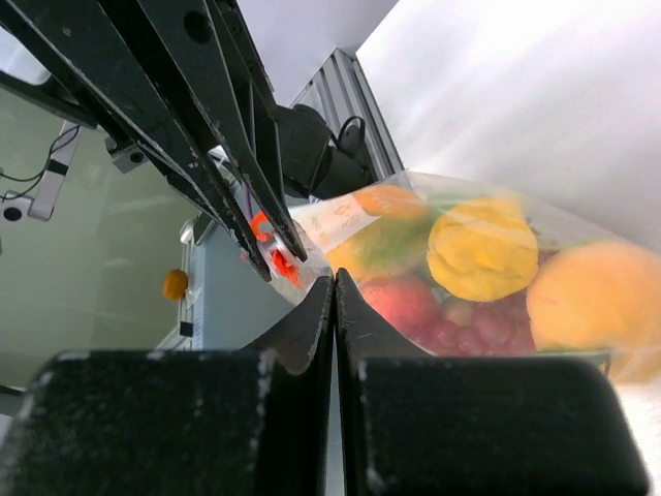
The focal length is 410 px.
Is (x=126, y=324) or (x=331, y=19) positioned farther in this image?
(x=126, y=324)

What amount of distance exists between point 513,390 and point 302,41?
2.433 ft

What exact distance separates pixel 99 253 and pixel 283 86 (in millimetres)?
851

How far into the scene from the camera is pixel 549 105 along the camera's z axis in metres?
0.349

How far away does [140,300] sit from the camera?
1337 mm

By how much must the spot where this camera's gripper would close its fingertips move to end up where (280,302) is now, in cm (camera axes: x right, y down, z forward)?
(-7.8, 5.6, 43.8)

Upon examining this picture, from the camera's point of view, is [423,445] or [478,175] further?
[478,175]

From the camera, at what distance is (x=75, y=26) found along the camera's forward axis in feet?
0.403

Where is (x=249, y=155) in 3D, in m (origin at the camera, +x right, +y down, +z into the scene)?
(-0.031, -0.035, 0.148)

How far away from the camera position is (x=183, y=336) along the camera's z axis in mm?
798

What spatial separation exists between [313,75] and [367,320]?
0.705m

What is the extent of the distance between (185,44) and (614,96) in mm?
322

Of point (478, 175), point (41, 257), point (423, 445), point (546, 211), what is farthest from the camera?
point (41, 257)

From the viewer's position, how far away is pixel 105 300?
128.3 cm

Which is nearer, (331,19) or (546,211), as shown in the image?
(546,211)

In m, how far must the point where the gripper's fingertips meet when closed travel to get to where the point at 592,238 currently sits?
0.217

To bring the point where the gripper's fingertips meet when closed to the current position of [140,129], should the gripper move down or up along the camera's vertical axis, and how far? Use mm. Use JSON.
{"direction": "up", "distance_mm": 58}

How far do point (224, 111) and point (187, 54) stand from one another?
0.068ft

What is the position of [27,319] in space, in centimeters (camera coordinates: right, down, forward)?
(-91.2, 20.2, 118.3)

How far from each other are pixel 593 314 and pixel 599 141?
0.138m

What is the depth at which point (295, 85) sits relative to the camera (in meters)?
0.735

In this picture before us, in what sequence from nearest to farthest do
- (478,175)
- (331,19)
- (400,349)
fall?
1. (400,349)
2. (478,175)
3. (331,19)

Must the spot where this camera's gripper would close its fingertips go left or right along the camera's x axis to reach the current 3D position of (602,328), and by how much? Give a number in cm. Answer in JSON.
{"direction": "right", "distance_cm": 17.1}

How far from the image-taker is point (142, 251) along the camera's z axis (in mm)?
1274

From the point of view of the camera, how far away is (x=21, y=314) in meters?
1.172

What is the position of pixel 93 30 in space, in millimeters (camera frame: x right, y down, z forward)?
(-75, -69, 124)

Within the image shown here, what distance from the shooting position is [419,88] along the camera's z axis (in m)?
0.497
